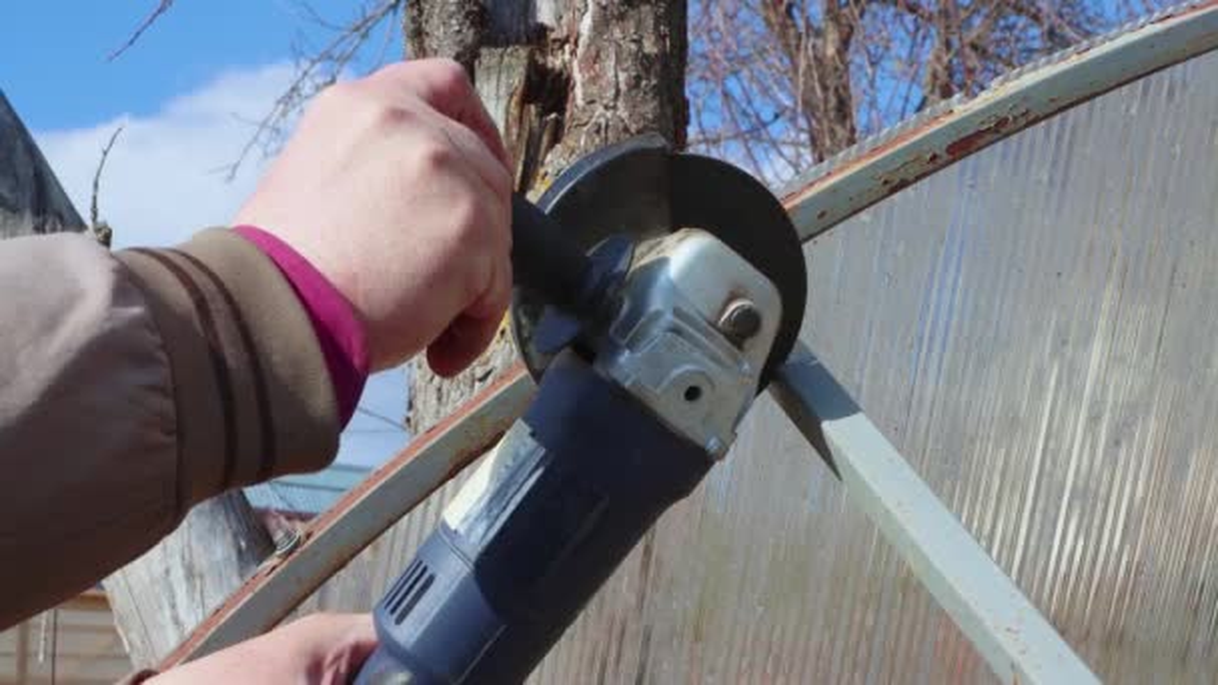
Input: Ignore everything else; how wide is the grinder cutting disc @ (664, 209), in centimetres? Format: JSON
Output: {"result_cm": 12.7}
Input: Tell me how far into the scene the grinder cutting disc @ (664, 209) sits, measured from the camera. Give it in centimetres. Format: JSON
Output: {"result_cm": 104.0}
